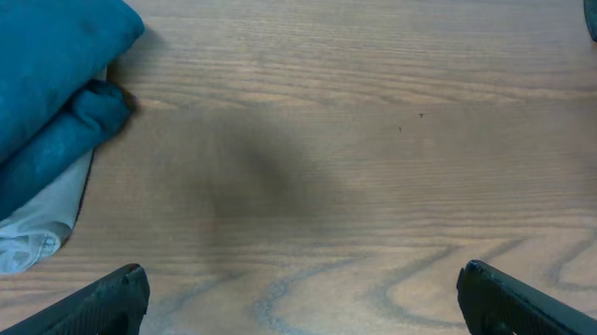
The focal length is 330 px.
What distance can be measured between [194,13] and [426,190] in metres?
0.364

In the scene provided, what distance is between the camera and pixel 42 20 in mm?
250

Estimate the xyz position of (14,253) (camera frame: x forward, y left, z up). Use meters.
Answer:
(0.276, 0.236, -0.072)

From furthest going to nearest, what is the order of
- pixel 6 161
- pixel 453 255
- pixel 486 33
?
pixel 486 33
pixel 453 255
pixel 6 161

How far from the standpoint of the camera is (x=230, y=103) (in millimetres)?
376

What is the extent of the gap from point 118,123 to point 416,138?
0.321m

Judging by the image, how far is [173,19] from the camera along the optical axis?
0.417 m

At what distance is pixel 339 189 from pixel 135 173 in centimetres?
20.8

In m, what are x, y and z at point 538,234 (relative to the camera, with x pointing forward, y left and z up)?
(0.355, -0.266, -0.074)

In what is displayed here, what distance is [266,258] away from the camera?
0.310 metres

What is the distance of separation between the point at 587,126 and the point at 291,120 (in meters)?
0.403

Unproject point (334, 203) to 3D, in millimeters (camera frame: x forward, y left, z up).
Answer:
(342, -38, -37)

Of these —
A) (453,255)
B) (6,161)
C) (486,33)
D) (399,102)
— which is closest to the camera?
(6,161)

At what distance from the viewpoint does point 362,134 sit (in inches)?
15.00

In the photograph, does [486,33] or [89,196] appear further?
[486,33]

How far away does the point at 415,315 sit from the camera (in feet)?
0.999

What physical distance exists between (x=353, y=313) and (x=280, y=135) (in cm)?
19.5

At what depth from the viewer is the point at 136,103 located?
0.361 meters

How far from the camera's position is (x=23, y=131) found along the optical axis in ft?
0.781

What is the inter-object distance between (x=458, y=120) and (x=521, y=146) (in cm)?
8.6

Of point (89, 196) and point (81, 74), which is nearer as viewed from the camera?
point (81, 74)

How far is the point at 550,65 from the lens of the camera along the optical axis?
473 mm

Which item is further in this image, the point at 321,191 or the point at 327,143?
the point at 327,143
